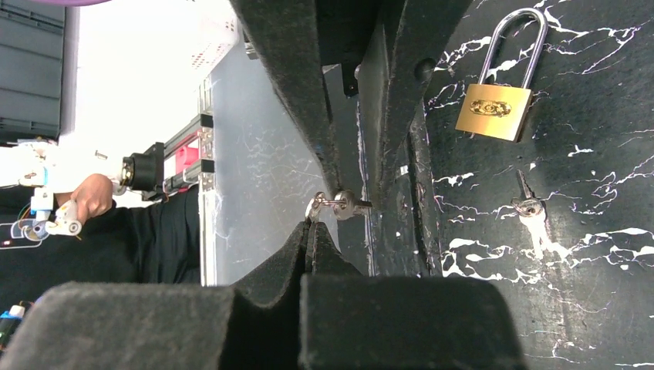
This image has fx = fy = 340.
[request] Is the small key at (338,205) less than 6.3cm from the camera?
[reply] no
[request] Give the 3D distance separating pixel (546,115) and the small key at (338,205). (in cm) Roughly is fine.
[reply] Straight line: 23cm.
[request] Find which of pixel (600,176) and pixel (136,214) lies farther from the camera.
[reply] Pixel (136,214).
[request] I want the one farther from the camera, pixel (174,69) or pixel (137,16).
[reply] Pixel (137,16) is farther.
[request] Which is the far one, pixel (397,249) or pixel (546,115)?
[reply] Pixel (397,249).
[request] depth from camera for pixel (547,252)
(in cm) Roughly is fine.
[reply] 28cm or so.
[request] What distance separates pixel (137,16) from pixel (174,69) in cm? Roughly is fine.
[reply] Estimated: 55cm.
